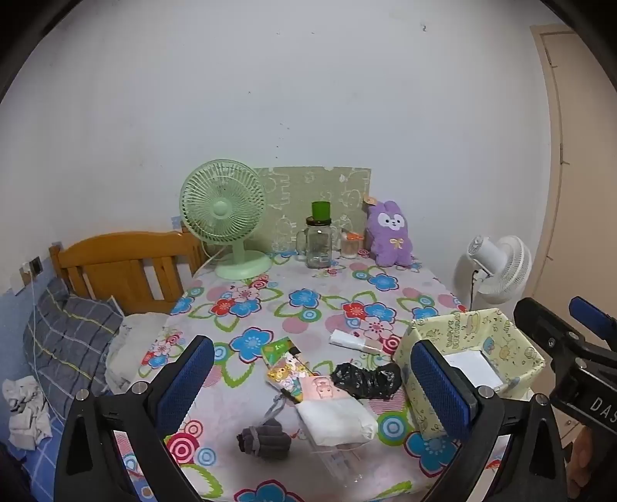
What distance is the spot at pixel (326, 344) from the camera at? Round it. 42 cm
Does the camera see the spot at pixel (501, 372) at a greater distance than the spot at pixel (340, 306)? no
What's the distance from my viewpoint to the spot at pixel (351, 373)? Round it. 31 cm
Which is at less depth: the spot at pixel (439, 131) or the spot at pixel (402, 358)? the spot at pixel (402, 358)
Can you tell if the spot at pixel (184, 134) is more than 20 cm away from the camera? yes
